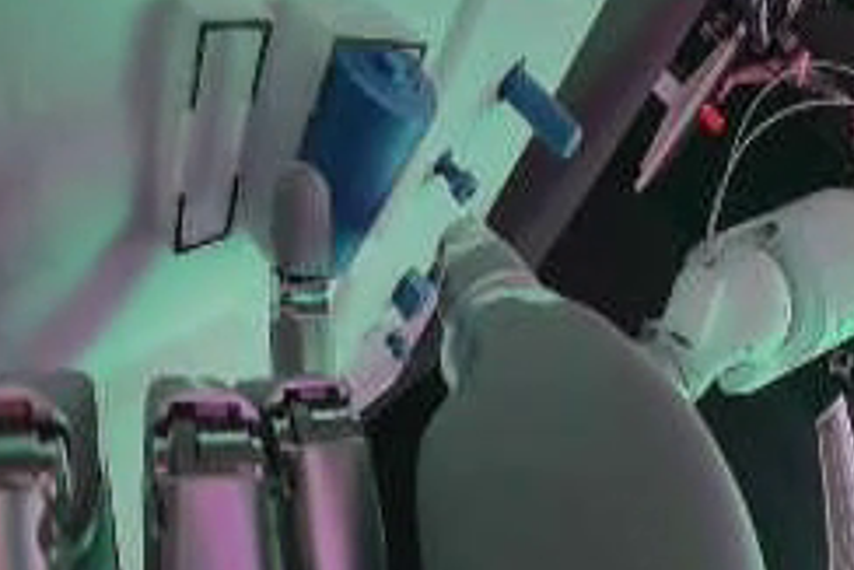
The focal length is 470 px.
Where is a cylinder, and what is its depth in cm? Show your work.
Position in the image: (376, 103)
Endpoints: (307, 136), (399, 169)
Size in the image = √((399 - 307)² + (169 - 136)²) = 98 px
True size ≈ 2.6 cm
Depth = focal length · true size / size in the image = 470 · 2.6 / 98 = 12.5 cm
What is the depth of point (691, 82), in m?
1.237
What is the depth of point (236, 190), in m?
0.128
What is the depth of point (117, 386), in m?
0.155
